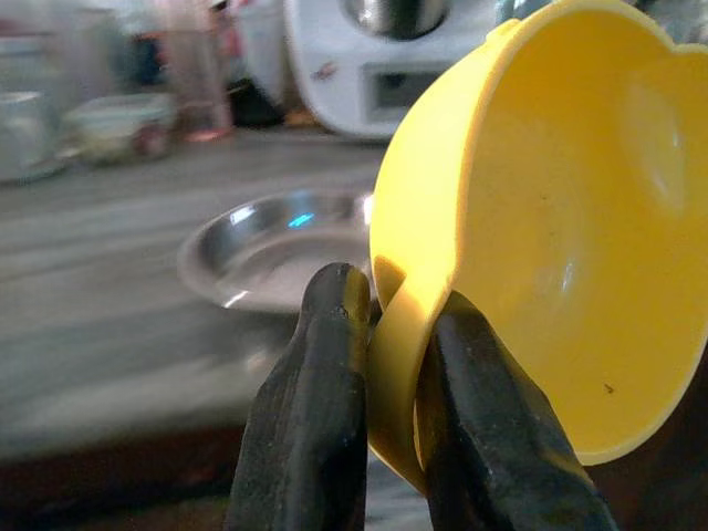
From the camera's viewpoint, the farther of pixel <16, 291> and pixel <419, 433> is pixel <16, 291>.
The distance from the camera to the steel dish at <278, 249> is 31.6 cm.
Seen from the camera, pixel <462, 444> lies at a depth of 5.9 cm.
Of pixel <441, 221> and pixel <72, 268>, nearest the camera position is pixel <441, 221>.
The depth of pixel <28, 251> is 35.0 cm.
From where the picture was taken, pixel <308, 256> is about 31.2 cm away.
